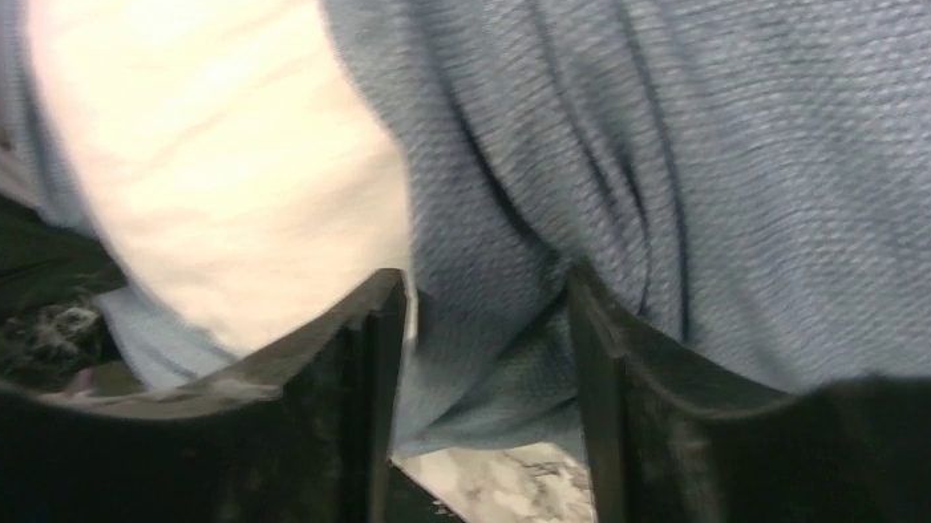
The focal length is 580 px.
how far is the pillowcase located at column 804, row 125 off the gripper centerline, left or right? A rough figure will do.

Estimate: 64 mm to the right.

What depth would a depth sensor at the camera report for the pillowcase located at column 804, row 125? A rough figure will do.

Its depth is about 112 mm.

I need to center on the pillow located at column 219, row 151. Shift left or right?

Left, no doubt.

